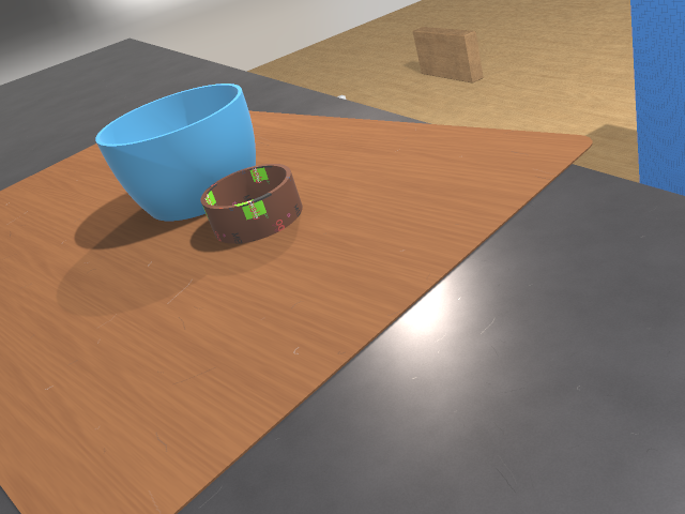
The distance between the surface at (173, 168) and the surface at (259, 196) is 7.3 centimetres.
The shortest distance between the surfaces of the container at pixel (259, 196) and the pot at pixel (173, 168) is 0.9 centimetres.
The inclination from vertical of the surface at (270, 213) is 0 deg.
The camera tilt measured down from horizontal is 29 deg.
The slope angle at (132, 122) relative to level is 89 deg.
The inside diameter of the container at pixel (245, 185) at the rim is 6.6 centimetres.
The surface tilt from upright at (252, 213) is 0 deg.
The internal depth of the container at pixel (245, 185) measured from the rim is 2.7 centimetres.
